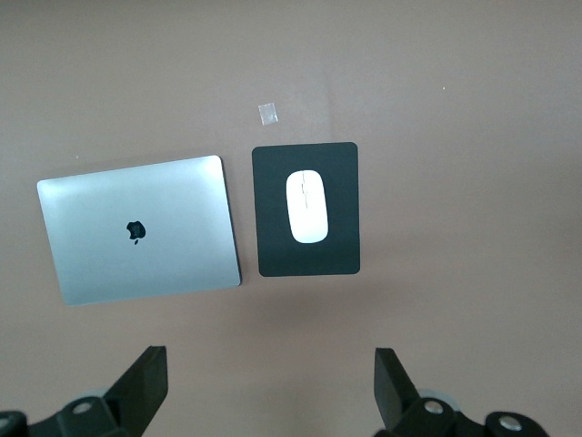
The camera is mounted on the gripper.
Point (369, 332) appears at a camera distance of 57.7 cm.
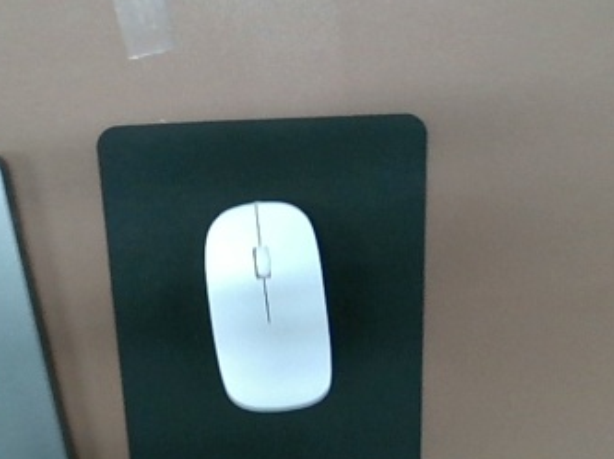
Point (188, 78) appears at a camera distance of 34.1 cm.
